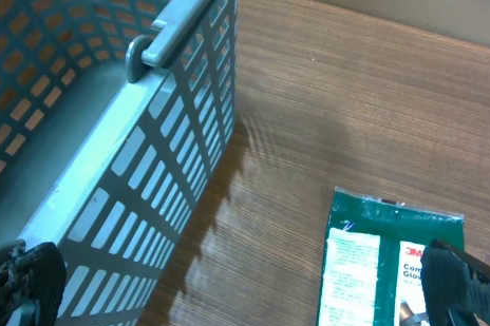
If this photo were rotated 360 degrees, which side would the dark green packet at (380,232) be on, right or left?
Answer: right
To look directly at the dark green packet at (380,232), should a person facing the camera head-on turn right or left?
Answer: left
